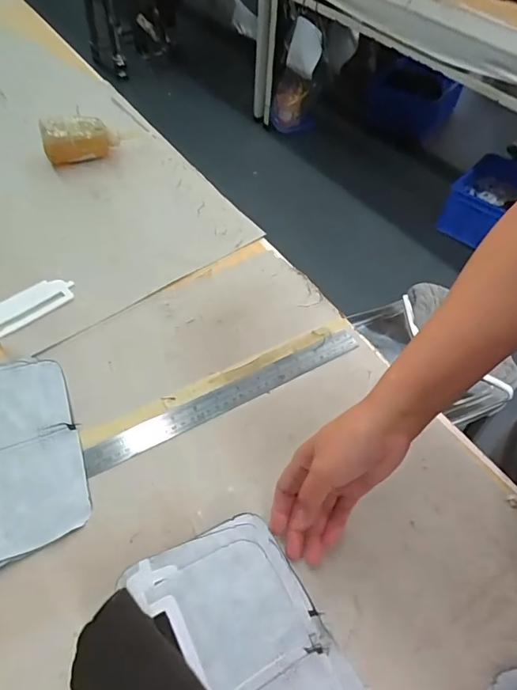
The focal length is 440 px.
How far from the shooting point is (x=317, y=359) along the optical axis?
0.506 metres

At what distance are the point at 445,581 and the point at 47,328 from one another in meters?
0.487

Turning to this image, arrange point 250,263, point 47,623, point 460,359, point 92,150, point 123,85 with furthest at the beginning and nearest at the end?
point 123,85 > point 92,150 > point 250,263 > point 47,623 > point 460,359

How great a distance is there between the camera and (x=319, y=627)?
0.346m

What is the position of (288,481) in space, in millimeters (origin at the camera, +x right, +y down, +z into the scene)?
(26, 116, 377)

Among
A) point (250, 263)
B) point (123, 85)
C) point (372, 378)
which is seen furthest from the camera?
point (123, 85)

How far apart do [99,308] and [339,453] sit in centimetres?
35.0

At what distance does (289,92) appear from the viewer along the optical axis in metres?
1.883

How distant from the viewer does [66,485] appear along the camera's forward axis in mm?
413

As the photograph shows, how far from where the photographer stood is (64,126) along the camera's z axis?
66.6 cm

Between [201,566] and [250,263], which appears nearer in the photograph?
[201,566]

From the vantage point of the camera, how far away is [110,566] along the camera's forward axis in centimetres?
38.4

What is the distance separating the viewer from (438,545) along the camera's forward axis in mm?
400

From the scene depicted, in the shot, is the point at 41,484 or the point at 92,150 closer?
the point at 41,484

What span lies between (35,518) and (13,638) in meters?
0.089

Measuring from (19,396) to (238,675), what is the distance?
330 mm

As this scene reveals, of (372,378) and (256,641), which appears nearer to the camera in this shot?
(256,641)

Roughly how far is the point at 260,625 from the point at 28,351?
0.368 m

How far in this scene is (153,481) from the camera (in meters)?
0.422

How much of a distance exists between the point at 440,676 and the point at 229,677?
0.537 feet

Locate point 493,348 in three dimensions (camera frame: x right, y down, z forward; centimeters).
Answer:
(17.4, 0.3, 32.7)

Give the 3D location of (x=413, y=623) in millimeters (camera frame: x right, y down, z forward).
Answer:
(127, 228, 362)

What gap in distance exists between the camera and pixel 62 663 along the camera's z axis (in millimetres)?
345
